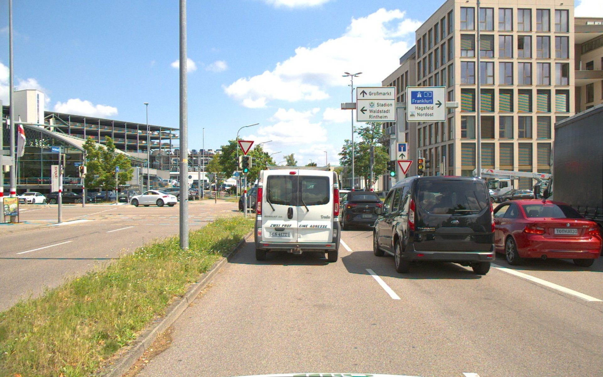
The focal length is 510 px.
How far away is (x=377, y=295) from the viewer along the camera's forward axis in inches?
300

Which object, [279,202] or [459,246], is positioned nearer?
[459,246]

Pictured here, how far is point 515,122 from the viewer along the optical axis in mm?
69561

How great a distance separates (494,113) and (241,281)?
6715cm

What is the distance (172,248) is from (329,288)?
3778 mm

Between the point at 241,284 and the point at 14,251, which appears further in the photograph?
the point at 14,251

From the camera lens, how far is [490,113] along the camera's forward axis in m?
69.2

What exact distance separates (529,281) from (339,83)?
18727 millimetres

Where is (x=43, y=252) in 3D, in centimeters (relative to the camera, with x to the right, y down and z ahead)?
(-686, 167, 1322)

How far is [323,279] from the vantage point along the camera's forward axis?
29.2 ft

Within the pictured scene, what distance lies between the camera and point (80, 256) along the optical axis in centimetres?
1208

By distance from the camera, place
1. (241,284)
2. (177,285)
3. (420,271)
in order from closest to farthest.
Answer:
(177,285)
(241,284)
(420,271)

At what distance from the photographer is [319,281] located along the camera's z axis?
881 centimetres

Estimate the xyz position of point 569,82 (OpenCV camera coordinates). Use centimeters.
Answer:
(3645, -1362, 7033)

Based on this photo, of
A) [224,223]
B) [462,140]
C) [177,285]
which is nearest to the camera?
[177,285]

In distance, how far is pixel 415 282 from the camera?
886cm

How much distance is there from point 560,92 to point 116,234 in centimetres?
6865

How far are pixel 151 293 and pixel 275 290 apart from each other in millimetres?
2149

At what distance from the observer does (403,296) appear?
753 centimetres

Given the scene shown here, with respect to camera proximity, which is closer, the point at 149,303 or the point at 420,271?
the point at 149,303

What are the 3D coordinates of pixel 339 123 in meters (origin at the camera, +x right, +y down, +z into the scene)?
(1.75, -3.07, 26.63)

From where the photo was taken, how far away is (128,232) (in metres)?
18.7

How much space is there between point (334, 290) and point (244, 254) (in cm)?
485
